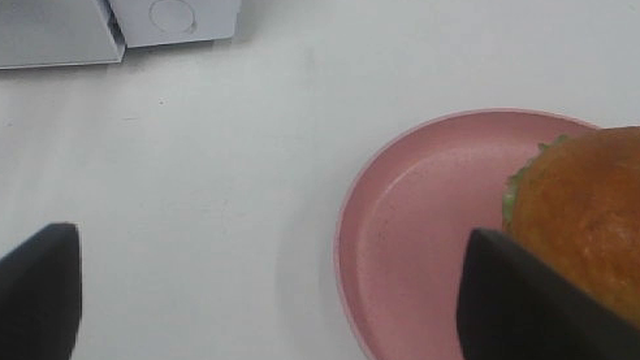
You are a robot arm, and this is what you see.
how much further does the gripper need to advance to be level with the round pink plate near (402, 244)
[centimeters] A rough figure will do.
23 centimeters.
Could you work out how far sideways the hand must move to line up with the round pink plate near (402, 244), in centimeters? A rough figure will do.
Right by 8 centimeters.
